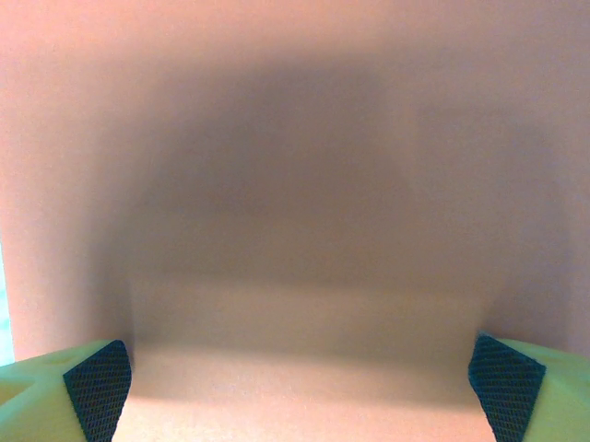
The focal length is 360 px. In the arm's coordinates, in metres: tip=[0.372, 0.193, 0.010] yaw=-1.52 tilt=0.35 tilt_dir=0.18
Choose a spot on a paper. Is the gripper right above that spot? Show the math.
Paper: pixel (295, 138)
Going straight down, the gripper lands at: (302, 355)
Offset right in the image ≈ -0.001 m
Offset up in the image ≈ 0.056 m
Image right, in the arm's axes = (cos(yaw), sin(yaw)) = (cos(-1.52), sin(-1.52)) = (0.051, -0.999)
Image up, in the arm's axes = (-sin(yaw), cos(yaw)) = (0.999, 0.051)
Move = offset right · image right + offset up · image up = -0.001 · (0.051, -0.999) + 0.056 · (0.999, 0.051) = (0.056, 0.004) m
New position = tip + move = (0.372, 0.193) + (0.056, 0.004) = (0.428, 0.197) m
Length of the move = √(0.056² + 0.004²) = 0.056 m
Lined up (within 0.02 m)? 0.056 ≥ 0.02, so no
